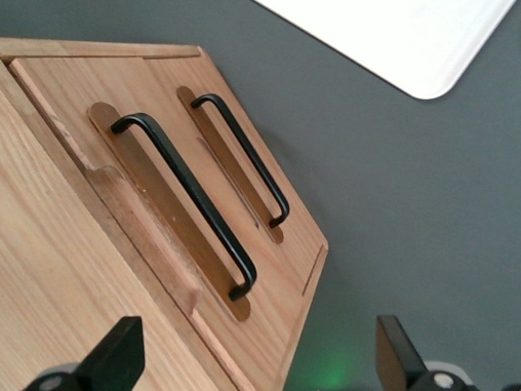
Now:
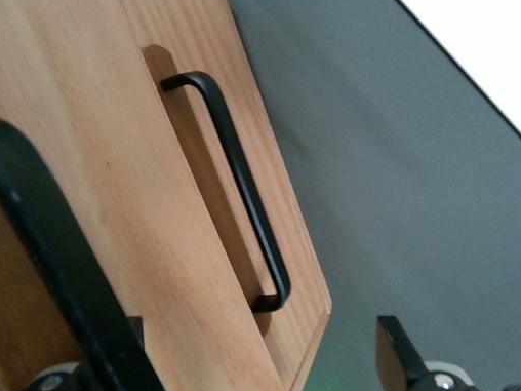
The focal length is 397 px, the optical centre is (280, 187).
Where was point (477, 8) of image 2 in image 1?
[353, 28]
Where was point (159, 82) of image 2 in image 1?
[189, 104]
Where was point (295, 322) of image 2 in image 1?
[301, 244]
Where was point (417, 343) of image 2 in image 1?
[392, 252]
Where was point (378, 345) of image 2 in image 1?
on the gripper
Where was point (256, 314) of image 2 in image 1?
[272, 229]
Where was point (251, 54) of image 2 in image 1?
[233, 88]
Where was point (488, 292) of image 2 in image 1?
[422, 197]
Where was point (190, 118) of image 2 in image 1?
[209, 122]
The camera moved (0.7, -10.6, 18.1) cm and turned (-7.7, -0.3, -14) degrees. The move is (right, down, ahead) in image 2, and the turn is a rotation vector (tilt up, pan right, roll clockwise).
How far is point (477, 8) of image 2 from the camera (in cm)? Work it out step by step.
In image 1: (353, 28)
Lens distortion: small
Corrected for the turn = (353, 28) rotated by (7.7, 0.3, 14) degrees = (405, -13)
Disparity in x = 405 - 477 = -72 px
Pixels from centre = 405 - 280 = 125 px
Depth = (focal length · move right - pixels from centre · move ahead) / disparity = (397 · 0.7 - 125 · 18.1) / (-72) = (277.9 - 2262.5) / (-72) = -1984.6 / (-72) = 27.6 cm
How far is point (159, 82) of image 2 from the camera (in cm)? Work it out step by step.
In image 1: (189, 104)
Lens distortion: small
Corrected for the turn = (189, 104) rotated by (7.7, 0.3, 14) degrees = (218, 26)
Disparity in x = 218 - 159 = 59 px
Pixels from centre = 218 - 280 = -62 px
Depth = (focal length · move right - pixels from centre · move ahead) / disparity = (397 · 0.7 - (-62) · 18.1) / 59 = (277.9 - (-1122.2)) / 59 = 1400.1 / 59 = 23.7 cm
